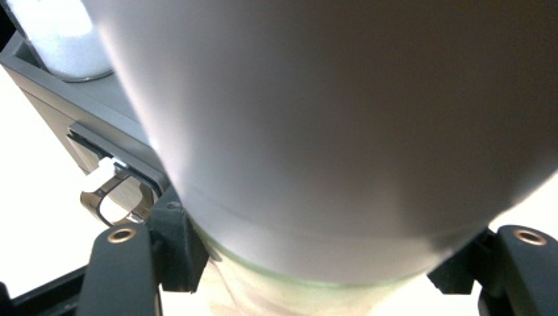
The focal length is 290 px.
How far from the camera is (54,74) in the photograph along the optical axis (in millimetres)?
219

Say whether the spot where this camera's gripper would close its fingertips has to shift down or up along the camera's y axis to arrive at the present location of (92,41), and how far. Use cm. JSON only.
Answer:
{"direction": "up", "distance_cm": 9.3}

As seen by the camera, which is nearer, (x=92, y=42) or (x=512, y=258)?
(x=512, y=258)

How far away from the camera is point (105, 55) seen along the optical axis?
0.213m

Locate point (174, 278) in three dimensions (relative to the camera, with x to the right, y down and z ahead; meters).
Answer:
(-0.026, 0.030, 0.072)

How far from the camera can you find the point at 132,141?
0.523 ft

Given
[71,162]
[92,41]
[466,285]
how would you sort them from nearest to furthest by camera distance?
[466,285], [92,41], [71,162]

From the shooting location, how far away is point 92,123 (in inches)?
6.86

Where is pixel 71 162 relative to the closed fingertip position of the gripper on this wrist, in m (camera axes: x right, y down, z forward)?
(-0.229, -0.004, 0.190)

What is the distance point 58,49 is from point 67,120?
0.168 feet

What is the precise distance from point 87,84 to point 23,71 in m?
0.036

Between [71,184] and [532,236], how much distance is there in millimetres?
343

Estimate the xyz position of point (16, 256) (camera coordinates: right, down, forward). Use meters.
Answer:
(-0.216, 0.080, 0.235)

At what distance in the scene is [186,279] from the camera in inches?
2.83

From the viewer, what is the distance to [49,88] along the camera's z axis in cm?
18.1

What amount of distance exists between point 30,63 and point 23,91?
22 millimetres

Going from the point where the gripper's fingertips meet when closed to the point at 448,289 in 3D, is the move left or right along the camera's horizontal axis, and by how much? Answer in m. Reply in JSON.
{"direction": "right", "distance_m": 0.037}

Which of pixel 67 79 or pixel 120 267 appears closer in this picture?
pixel 120 267

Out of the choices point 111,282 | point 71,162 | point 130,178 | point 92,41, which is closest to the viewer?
point 111,282

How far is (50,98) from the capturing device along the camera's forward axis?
18.7cm

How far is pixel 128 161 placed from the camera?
169 mm

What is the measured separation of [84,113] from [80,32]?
0.226ft

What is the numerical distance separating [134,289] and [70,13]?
0.704ft

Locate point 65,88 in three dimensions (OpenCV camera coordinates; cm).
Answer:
(-13.5, -4.5, 18.0)

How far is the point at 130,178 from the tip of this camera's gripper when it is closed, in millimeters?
112

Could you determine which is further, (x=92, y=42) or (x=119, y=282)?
(x=92, y=42)

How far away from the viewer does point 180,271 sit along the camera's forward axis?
0.237 ft
